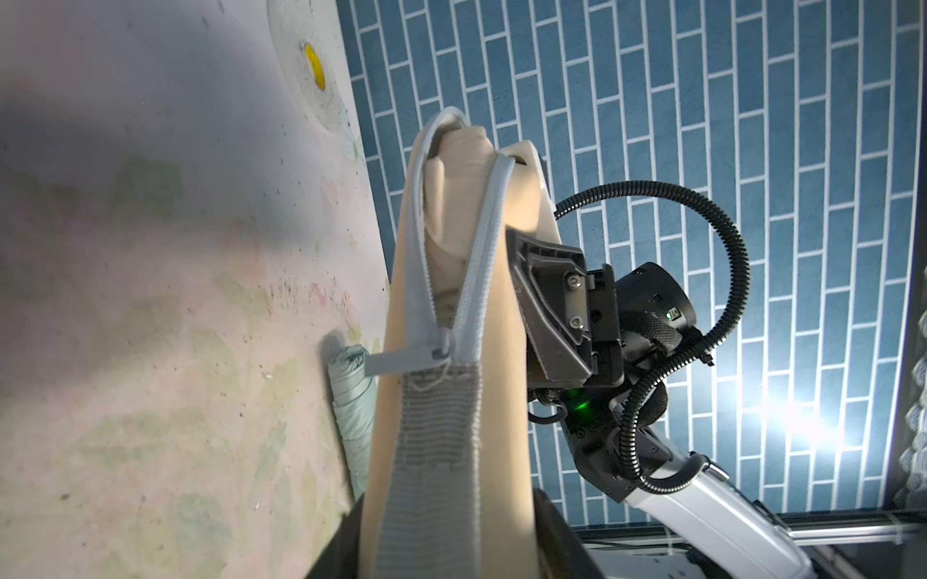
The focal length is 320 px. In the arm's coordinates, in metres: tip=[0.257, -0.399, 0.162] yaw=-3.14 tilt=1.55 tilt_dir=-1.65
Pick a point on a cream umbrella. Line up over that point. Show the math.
Cream umbrella: at (455, 201)
Where the gripper would land: (32, 546)
Error right in the picture: about -0.062 m (as if seen from straight overhead; perspective puts the point's pixel right of the landing spot)
Error up in the picture: about 0.061 m
Picture right, in the arm's axes = (cos(yaw), sin(yaw)) = (cos(-3.14), sin(-3.14)) = (-1.000, -0.002)
Picture up, in the arm's axes = (-sin(yaw), cos(yaw)) = (0.002, -1.000)
Move = error right * picture right + error up * picture up = -0.062 * (-1.000, -0.002) + 0.061 * (0.002, -1.000) = (0.062, -0.061) m
New position = tip + move = (0.257, -0.399) + (0.062, -0.061) = (0.319, -0.460) m
Distance to move = sqrt(0.062^2 + (-0.061)^2) = 0.087 m
Lined up before the move (within 0.02 m)? 0.087 >= 0.02, so no
